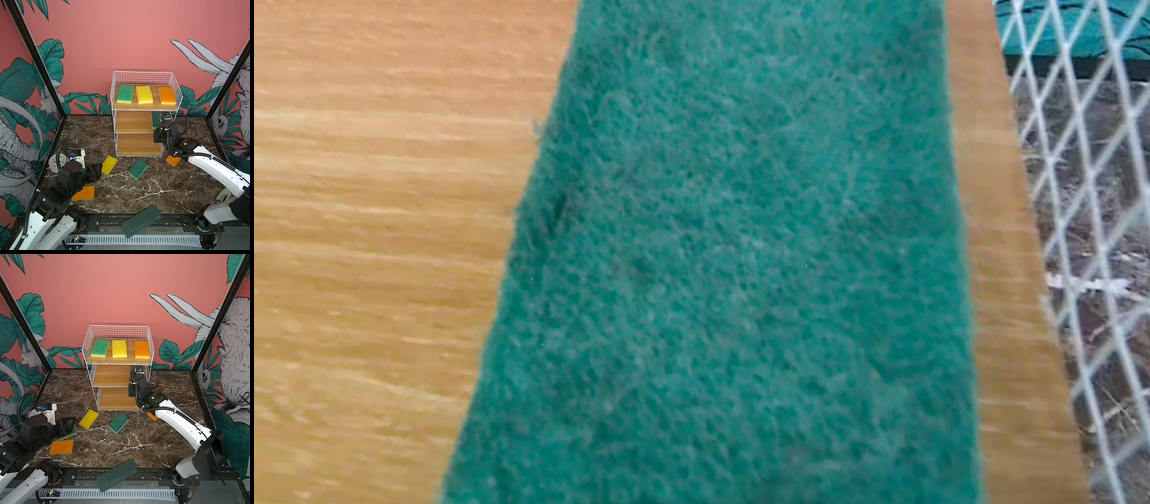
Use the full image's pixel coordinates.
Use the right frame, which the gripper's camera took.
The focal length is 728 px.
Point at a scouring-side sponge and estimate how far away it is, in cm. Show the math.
Pixel: (737, 246)
Endpoints: (517, 208), (966, 269)
Apparent size = sqrt((966 - 517)**2 + (269 - 208)**2) = 453 px
Physical size ~ 6.7 cm
Depth = focal length * physical size / apparent size = 728 * 6.7 / 453 = 10.8 cm
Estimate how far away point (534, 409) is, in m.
0.099
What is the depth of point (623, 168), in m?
0.117
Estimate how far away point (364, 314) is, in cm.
13.1
